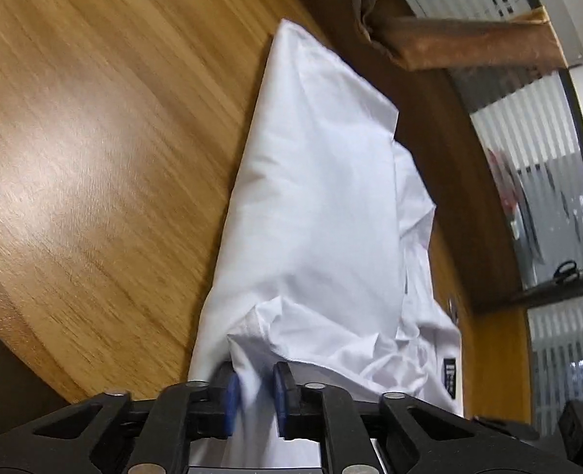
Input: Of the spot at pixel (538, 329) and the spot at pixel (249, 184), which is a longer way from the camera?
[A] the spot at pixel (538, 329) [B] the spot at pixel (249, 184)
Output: A
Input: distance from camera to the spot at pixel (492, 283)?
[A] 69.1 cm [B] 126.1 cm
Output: A
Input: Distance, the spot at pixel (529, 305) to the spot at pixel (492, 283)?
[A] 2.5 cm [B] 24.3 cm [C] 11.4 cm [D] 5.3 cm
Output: C
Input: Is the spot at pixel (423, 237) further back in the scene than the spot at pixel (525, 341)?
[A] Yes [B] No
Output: B
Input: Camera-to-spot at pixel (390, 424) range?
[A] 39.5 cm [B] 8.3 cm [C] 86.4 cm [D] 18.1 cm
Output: B
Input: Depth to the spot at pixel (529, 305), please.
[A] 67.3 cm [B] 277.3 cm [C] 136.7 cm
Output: A
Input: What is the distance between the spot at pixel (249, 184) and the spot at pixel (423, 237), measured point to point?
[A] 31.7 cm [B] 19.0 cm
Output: A
